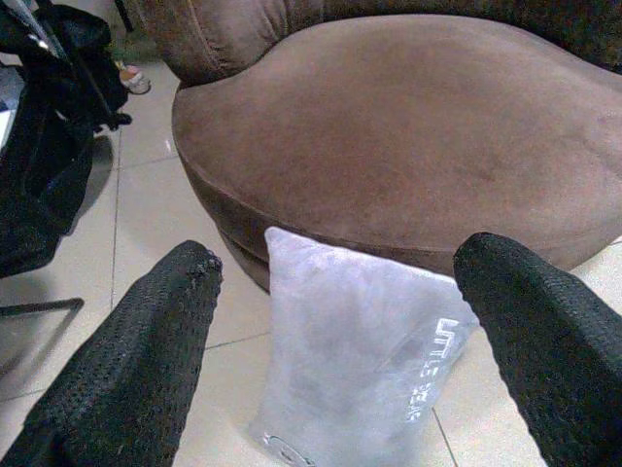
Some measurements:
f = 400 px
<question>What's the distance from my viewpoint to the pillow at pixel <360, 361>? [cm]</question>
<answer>46.6 centimetres.</answer>
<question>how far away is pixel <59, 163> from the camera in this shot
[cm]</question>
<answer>93.4 centimetres.</answer>
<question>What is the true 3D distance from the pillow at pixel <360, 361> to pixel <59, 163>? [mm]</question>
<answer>873 millimetres.</answer>
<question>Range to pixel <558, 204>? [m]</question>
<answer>0.474 metres.</answer>
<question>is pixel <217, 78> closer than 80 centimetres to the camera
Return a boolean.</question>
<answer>True</answer>
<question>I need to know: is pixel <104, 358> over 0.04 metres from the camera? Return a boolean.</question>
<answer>True</answer>
